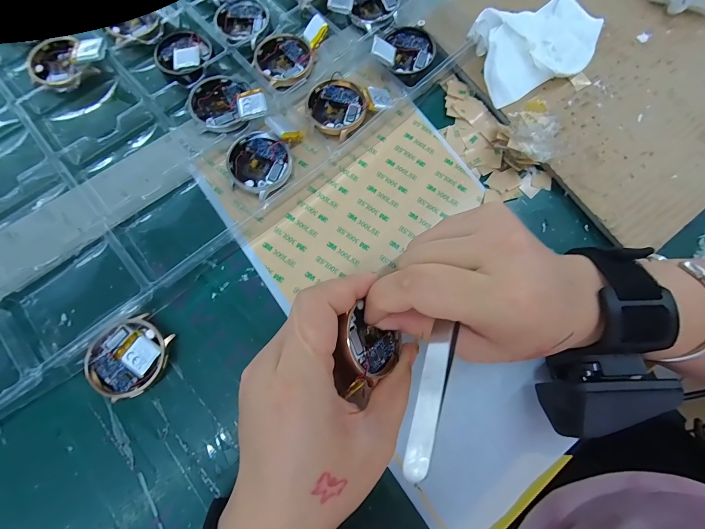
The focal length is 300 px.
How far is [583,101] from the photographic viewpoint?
236mm

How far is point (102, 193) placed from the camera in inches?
8.24

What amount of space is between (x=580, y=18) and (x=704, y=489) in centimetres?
42.3

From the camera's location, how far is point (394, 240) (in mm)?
215

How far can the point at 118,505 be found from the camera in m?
0.170

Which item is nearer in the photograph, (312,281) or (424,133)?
(312,281)

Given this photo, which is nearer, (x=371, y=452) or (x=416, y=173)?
(x=371, y=452)

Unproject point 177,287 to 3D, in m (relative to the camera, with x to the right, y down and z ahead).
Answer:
(-0.113, 0.015, 0.195)

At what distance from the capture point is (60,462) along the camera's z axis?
173mm

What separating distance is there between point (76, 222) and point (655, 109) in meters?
0.434

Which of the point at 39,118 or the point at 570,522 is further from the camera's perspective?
the point at 570,522

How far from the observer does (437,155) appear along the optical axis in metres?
0.230

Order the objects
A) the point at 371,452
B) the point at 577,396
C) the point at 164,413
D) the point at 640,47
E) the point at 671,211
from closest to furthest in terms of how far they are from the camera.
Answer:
the point at 371,452, the point at 577,396, the point at 164,413, the point at 671,211, the point at 640,47

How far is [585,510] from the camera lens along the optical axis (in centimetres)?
26.8

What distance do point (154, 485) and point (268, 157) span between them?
0.213m

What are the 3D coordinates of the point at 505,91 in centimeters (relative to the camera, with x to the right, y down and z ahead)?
(11.6, -13.0, 22.9)

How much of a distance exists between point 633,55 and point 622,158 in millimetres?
98

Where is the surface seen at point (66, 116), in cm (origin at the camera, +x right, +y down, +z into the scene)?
(-22.1, -11.4, 23.4)

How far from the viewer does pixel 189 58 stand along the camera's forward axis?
0.232m

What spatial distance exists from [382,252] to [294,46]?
17.9 centimetres

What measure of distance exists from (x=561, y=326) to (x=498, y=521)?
133 millimetres

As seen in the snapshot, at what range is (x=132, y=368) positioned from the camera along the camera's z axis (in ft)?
0.593

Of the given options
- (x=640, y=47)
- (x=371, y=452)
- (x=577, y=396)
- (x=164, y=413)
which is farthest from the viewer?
(x=640, y=47)
